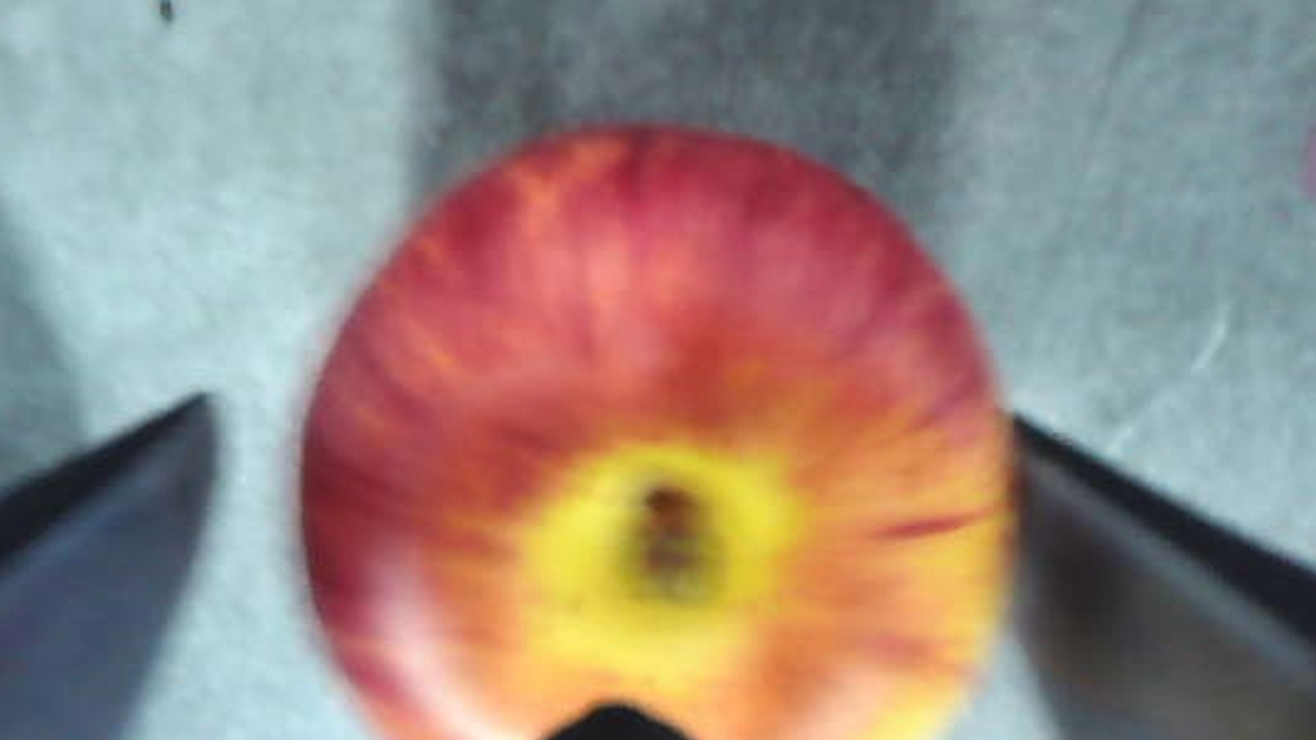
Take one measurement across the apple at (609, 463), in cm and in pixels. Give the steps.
Actual size ≈ 6.4 cm
Edges: (303, 463), (1009, 463)
Size in pixels = 1009 - 303 = 706 px
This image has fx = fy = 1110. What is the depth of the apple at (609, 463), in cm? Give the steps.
Depth = focal length * actual size / size in pixels = 1110 * 6.4 / 706 = 10.1 cm
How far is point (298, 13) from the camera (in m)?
0.161
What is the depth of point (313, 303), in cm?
16.9
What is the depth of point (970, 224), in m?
0.150
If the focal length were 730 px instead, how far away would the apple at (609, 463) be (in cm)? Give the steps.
Depth = focal length * actual size / size in pixels = 730 * 6.4 / 706 = 6.6 cm
